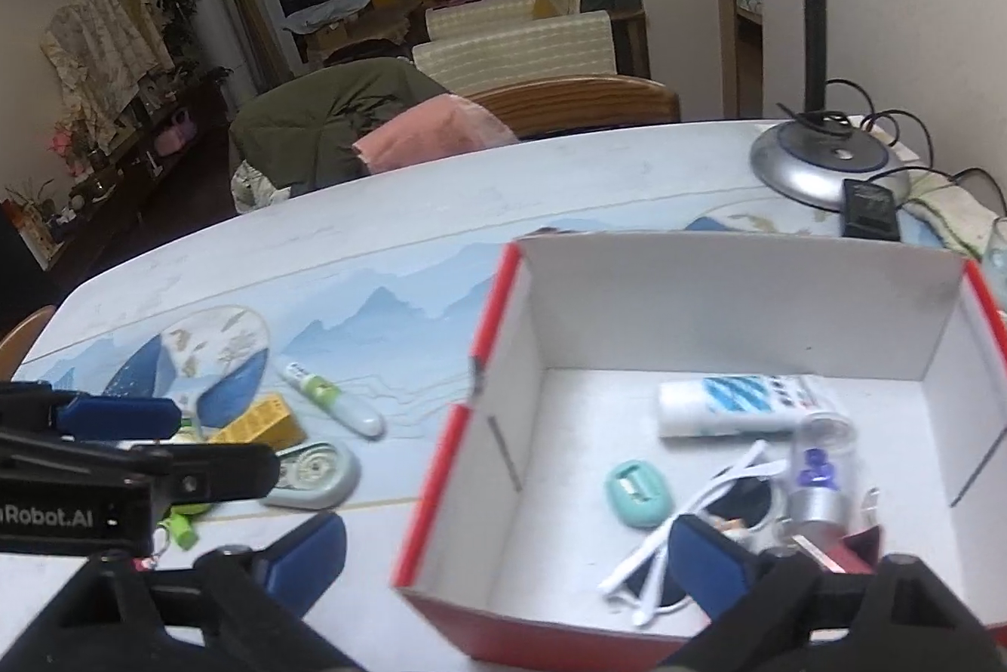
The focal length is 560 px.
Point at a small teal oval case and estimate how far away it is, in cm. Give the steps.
Location: (640, 494)
Edges: (611, 508), (666, 483)
Apparent size = √((666 − 611)² + (508 − 483)²) = 60 px
True size ≈ 3.3 cm
Depth = focal length × true size / apparent size = 560 × 3.3 / 60 = 30.8 cm
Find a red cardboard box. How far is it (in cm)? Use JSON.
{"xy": [440, 471], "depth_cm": 22.5}
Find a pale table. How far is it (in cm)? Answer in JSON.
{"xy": [409, 237], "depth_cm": 55.0}
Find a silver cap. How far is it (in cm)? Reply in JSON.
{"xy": [818, 510], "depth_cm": 24.6}
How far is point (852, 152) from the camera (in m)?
0.46
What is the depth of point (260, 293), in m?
0.55
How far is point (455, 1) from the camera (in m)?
2.59
